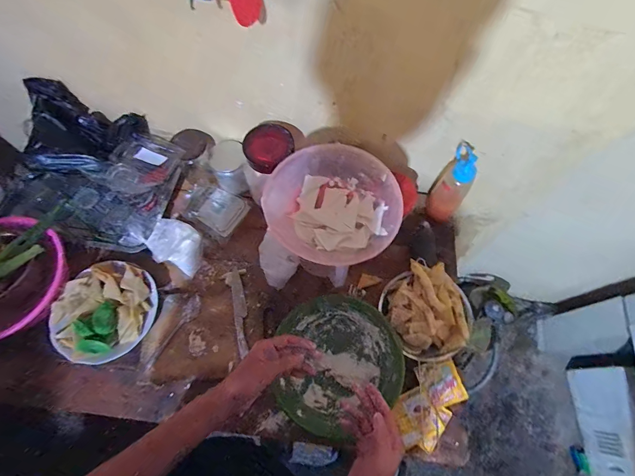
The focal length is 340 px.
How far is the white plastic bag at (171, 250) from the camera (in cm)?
71.8
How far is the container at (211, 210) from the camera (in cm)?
78.2
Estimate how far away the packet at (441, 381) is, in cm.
65.7
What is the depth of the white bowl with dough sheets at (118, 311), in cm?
66.4
